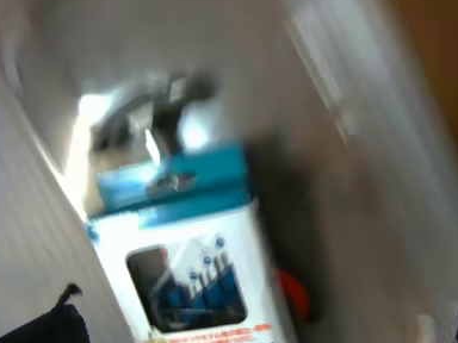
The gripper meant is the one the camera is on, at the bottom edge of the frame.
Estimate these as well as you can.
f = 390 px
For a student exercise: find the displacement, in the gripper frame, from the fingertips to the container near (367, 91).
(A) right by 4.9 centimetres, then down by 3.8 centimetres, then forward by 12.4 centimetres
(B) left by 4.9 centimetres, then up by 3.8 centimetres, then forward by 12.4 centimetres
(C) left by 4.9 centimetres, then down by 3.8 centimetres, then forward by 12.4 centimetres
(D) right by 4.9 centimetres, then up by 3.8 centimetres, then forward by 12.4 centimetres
D
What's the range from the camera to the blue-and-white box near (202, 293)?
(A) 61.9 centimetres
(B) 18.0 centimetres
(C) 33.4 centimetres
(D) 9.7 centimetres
B
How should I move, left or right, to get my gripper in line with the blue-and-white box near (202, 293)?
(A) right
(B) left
B
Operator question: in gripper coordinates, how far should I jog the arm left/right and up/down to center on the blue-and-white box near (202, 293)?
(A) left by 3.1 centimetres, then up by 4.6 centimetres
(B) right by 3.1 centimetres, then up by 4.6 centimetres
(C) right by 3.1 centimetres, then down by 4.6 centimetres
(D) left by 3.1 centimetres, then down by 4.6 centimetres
D
